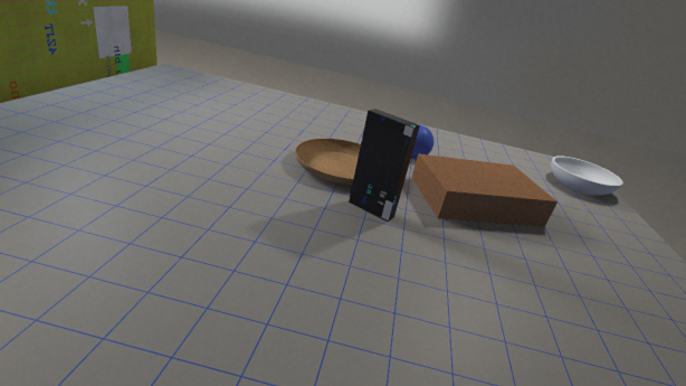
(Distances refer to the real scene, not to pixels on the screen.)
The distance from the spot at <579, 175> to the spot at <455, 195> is 403 mm.
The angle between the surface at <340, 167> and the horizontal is 0 deg.
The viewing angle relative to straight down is 63 deg.
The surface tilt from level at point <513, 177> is 0 deg.
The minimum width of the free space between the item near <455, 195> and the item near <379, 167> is 61 mm.
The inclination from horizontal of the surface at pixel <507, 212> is 90 deg.
